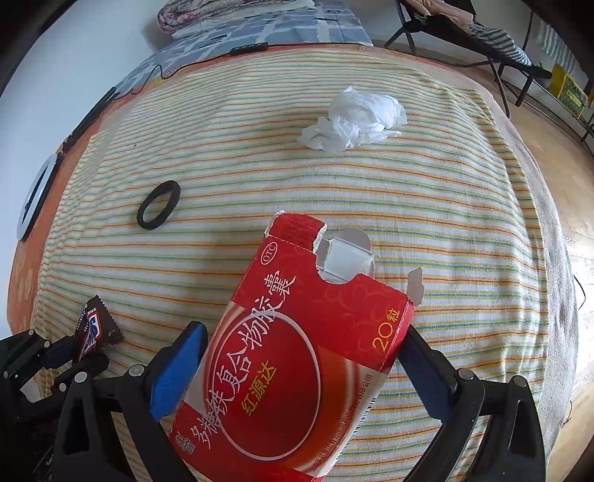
**Question:** How much larger is the depth of the spot at pixel column 176, row 245 than that of the spot at pixel column 196, row 329 (inches)?
**Answer:** about 1.4 inches

**Question:** How much larger is the depth of the spot at pixel column 322, row 172 than that of the spot at pixel column 325, row 290 (inches)?
**Answer:** about 1.7 inches

**Question:** How much larger is the depth of the spot at pixel column 216, row 276 than that of the spot at pixel column 240, row 334 (inches)?
**Answer:** about 1.2 inches

**Question:** What's the distance to the spot at pixel column 356, row 324 from the camera position (inches)?
**Answer:** about 3.4 inches

**Question:** Distance of the spot at pixel column 322, row 172 relative to the spot at pixel column 216, row 276 (inches)?
**Answer:** about 3.5 inches

